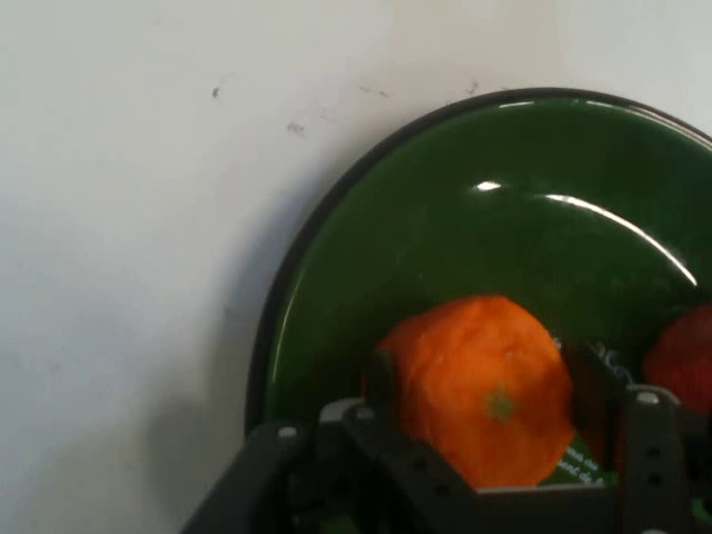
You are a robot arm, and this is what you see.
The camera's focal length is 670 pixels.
(1) How far is the point at (164, 359) from me, looking through this camera, in inches?
Solution: 8.3 in
(2) The orange @ (478, 383) to the green plate @ (445, 223), how far, in inches?
Solution: 3.5 in
(3) i need the depth for the orange @ (478, 383)
Use inches.
Solution: 6.5 in
(4) What's the spatial distance between the point at (28, 36) and the point at (502, 308), in inches?
Solution: 6.9 in
(5) camera to the green plate @ (445, 223) distance pls
Use inches.
Solution: 9.5 in
(6) Identify whichever of the point at (502, 308) and the point at (376, 267) lies farther from the camera.
Solution: the point at (376, 267)
